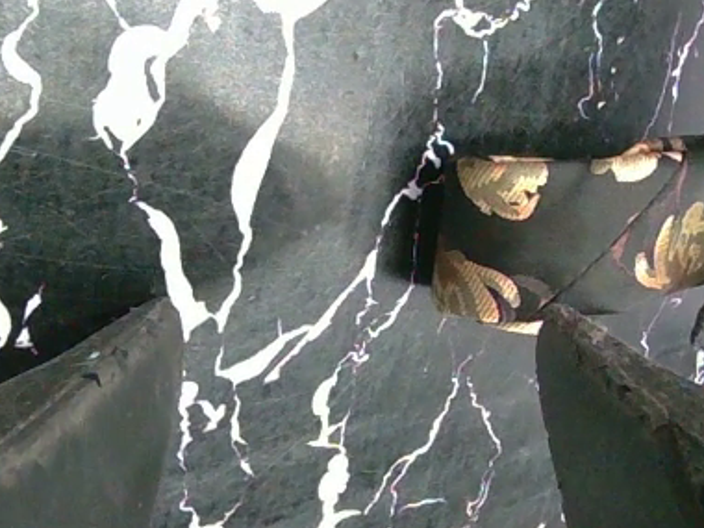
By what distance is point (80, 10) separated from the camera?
0.396ft

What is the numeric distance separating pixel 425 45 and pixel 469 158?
31mm

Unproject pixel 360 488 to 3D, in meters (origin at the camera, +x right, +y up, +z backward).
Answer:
(0.002, -0.057, -0.206)

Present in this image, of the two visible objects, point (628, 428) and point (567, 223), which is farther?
point (567, 223)

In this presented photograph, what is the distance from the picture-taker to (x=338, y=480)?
200 mm

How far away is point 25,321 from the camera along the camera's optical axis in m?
0.136

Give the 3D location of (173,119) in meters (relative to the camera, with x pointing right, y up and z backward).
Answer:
(-0.031, 0.025, -0.137)

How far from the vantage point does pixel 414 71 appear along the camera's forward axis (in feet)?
0.537

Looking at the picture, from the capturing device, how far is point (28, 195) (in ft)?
0.419

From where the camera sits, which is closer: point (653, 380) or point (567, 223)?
point (653, 380)

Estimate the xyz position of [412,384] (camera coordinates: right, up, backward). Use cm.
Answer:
(1.5, -3.0, -20.2)

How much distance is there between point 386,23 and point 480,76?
30mm

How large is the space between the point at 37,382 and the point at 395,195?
0.301 feet

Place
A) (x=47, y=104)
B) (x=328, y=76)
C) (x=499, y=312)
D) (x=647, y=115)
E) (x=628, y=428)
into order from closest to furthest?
(x=628, y=428) → (x=47, y=104) → (x=328, y=76) → (x=499, y=312) → (x=647, y=115)

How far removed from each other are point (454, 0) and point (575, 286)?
6.6 cm

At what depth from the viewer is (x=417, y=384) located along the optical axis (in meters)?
0.203

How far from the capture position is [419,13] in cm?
15.9

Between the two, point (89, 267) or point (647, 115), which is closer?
point (89, 267)

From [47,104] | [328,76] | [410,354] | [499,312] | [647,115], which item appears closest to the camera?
[47,104]

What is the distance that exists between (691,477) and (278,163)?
0.097m

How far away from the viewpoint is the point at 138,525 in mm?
124

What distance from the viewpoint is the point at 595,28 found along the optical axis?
0.192 meters

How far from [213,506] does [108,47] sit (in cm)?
10.2
